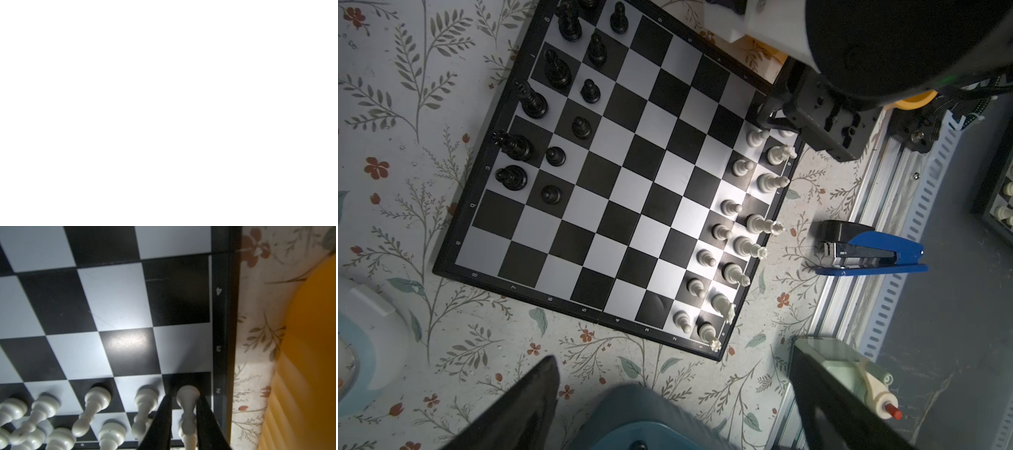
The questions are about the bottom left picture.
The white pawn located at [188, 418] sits 10 millimeters from the gripper's fingertips.
